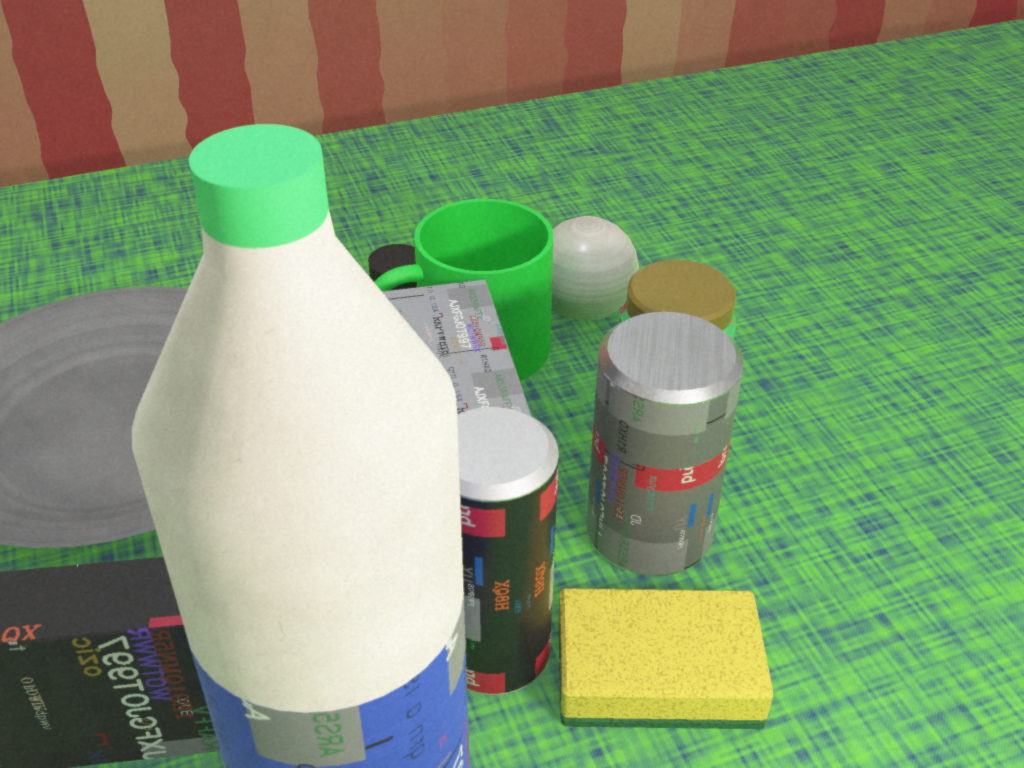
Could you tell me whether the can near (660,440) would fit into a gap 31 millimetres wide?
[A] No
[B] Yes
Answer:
A
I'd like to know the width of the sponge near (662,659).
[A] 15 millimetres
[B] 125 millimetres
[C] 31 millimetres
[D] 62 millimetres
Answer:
D
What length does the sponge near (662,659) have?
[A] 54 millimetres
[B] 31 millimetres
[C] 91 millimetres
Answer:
C
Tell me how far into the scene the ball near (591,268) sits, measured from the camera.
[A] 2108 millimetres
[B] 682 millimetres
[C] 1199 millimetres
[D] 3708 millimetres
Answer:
B
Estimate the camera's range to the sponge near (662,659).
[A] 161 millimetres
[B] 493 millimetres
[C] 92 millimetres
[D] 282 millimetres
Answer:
B
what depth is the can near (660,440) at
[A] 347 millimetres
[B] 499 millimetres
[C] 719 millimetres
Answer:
B
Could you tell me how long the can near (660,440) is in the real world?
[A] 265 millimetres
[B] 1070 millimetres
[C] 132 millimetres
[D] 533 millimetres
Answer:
C
